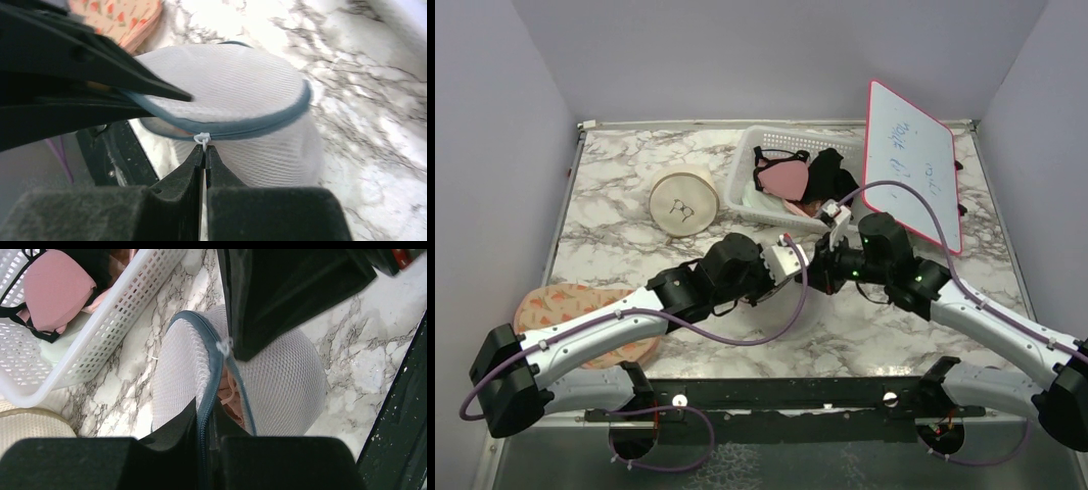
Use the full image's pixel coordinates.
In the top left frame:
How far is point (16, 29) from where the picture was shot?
0.077 m

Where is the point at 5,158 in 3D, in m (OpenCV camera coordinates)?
(-0.540, 0.093, 0.557)

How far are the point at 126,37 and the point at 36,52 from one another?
1.092 ft

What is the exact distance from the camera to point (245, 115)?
13.8 centimetres

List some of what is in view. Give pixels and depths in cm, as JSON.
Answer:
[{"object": "laundry bag", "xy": [236, 95], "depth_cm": 15.2}]

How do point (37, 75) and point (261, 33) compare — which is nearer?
point (37, 75)

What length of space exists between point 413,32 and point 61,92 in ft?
0.930

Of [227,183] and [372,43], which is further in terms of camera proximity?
[372,43]

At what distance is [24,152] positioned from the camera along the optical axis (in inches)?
20.71

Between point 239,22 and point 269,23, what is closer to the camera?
point 269,23

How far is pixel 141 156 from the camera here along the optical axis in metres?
0.376

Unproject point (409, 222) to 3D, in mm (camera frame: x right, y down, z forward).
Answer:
(198, 103, 221)

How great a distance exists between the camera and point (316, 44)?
0.944ft

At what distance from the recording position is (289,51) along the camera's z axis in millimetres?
302

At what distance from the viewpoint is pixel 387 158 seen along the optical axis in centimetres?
23.6

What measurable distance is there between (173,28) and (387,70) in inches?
13.03

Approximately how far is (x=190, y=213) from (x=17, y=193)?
0.655 metres

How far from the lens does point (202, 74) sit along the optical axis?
0.526 feet
